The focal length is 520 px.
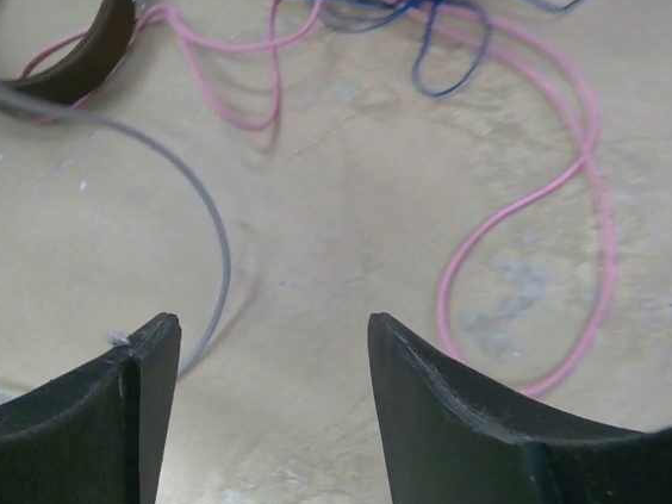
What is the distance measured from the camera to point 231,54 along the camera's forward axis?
1.154 feet

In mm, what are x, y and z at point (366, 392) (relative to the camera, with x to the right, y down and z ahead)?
(16, 79, 290)

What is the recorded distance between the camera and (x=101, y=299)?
1.019 ft

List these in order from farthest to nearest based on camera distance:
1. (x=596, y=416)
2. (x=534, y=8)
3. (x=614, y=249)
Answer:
(x=534, y=8) → (x=614, y=249) → (x=596, y=416)

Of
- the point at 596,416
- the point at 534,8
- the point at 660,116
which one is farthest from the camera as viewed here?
the point at 534,8

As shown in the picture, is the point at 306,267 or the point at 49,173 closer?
the point at 306,267

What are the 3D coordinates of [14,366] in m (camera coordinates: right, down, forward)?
(-0.202, 0.072, 0.302)

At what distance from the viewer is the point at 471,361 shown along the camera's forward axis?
29.3 cm

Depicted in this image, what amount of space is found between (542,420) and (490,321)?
0.23 m

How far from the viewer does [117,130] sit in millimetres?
341

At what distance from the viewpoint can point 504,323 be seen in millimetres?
298

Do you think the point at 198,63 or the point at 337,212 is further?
the point at 198,63

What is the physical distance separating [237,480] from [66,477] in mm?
236

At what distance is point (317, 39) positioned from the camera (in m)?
0.35

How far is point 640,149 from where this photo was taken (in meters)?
0.32

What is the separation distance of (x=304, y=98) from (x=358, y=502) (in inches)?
9.66

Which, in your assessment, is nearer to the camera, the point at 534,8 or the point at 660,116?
the point at 660,116

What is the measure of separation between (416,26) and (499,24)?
0.171 feet

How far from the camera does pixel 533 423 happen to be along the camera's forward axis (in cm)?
7.4

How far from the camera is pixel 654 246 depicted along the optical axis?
1.003ft

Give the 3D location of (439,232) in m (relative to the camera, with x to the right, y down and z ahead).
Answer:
(0.059, -0.011, 0.313)

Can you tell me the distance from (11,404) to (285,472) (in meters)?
0.23
